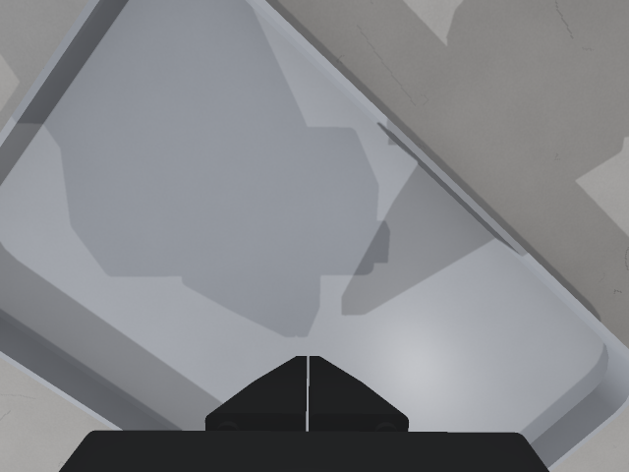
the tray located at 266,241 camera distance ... 0.135 metres
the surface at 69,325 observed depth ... 0.141 metres
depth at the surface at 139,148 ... 0.126 metres
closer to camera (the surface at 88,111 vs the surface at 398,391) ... The surface at 88,111
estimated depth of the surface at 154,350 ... 0.145 metres
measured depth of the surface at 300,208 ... 0.133 metres
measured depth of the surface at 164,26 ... 0.118 metres
